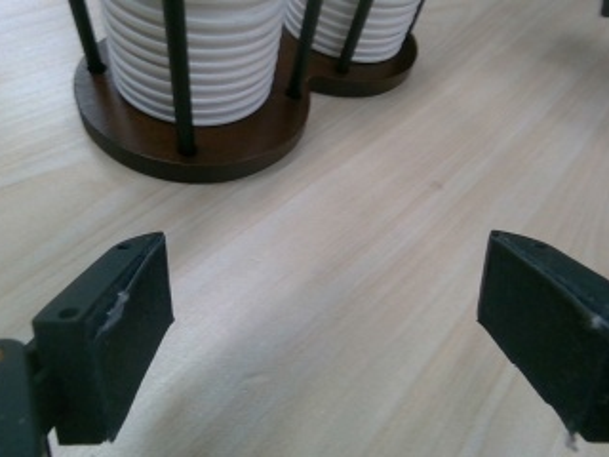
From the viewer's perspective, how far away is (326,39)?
0.720ft

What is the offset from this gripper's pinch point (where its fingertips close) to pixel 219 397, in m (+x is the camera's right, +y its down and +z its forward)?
(-0.030, 0.044, 0.010)

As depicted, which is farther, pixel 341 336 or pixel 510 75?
pixel 510 75

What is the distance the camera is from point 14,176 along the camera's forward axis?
152mm

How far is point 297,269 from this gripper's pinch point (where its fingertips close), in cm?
4.5

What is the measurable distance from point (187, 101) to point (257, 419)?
0.108 meters

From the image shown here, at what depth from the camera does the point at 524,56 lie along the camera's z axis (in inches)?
12.27

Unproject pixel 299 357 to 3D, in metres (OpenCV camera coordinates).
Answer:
(-0.002, 0.043, 0.138)

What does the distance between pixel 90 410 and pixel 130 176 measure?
0.391 feet

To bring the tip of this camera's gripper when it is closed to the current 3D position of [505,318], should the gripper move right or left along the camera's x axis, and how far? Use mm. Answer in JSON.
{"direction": "right", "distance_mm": 38}

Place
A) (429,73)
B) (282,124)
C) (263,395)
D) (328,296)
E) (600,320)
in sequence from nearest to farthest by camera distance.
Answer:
(600,320)
(263,395)
(328,296)
(282,124)
(429,73)

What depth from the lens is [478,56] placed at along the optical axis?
295 millimetres

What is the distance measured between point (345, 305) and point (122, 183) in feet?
0.326

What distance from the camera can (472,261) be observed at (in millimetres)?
180

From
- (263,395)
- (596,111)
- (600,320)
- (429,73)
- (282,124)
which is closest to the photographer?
(600,320)

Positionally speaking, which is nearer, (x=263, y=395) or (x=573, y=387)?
(x=573, y=387)

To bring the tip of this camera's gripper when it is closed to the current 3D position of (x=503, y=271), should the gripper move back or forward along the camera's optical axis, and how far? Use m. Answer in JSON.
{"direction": "back", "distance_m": 0.024}

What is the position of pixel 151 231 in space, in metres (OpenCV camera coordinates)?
(-0.058, 0.001, 0.153)

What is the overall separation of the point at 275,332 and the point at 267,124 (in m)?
0.094

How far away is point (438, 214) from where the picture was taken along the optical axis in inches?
7.58

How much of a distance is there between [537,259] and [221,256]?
104mm

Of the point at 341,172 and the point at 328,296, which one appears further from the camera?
the point at 341,172

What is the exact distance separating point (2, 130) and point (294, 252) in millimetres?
130

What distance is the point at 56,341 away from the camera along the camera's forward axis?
0.060 meters

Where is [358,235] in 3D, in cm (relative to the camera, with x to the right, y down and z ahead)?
(2.2, 0.3, 17.4)

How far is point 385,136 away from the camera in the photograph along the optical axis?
0.713 feet

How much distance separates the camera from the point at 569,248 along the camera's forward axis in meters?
0.200
